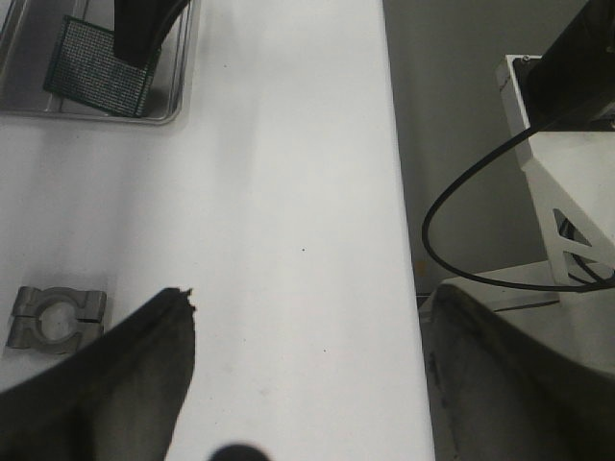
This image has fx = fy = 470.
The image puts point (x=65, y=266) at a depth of 32 cm.
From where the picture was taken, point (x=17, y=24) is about 39 cm away.
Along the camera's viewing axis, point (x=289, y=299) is 33 cm out.
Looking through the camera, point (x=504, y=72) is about 43 cm away.
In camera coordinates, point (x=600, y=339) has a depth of 52 cm.
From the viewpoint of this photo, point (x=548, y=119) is 38 cm away.
